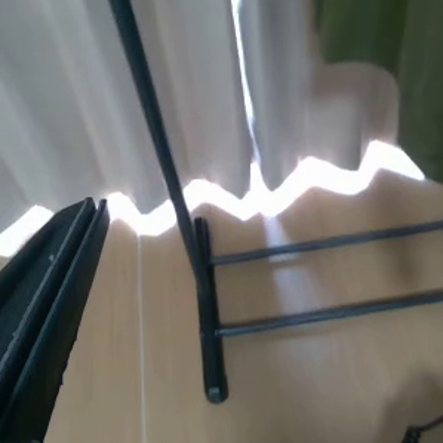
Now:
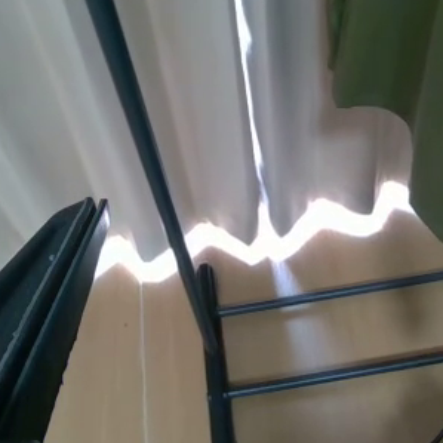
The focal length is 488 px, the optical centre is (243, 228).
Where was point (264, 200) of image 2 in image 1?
[256, 157]
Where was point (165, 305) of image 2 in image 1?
[162, 253]
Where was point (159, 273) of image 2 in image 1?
[157, 225]
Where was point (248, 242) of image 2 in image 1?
[240, 195]
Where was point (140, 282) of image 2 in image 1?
[137, 234]
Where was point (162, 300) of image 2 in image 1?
[159, 248]
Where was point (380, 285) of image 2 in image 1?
[364, 237]
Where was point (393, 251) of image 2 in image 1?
[378, 206]
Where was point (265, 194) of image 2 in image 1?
[257, 151]
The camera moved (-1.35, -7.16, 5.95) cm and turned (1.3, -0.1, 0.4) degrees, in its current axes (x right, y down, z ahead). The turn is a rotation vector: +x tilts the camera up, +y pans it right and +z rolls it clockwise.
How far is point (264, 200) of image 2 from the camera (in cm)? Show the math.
Same point in image 1: (256, 157)
Lens distortion: small
Without the rotation = (256, 157) rotated by (-1.3, 0.1, -0.4) degrees = (256, 168)
Parallax in y = 168 - 200 = -32 px
Pixels from centre = 168 - 228 = -60 px
Depth = (focal length × move down - pixels from centre × move ahead) / parallax = (488 × (-7.16) - (-60) × 5.95) / (-32) = (-3494.08 - (-357)) / (-32) = -3137.08 / (-32) = 98.0 cm
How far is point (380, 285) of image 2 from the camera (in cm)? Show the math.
Same point in image 1: (364, 237)
Lens distortion: small
Without the rotation = (364, 237) rotated by (-1.3, 0.1, -0.4) degrees = (365, 247)
Parallax in y = 247 - 285 = -38 px
Pixels from centre = 247 - 228 = 19 px
Depth = (focal length × move down - pixels from centre × move ahead) / parallax = (488 × (-7.16) - 19 × 5.95) / (-38) = (-3494.08 - 113.05) / (-38) = -3607.13 / (-38) = 94.9 cm
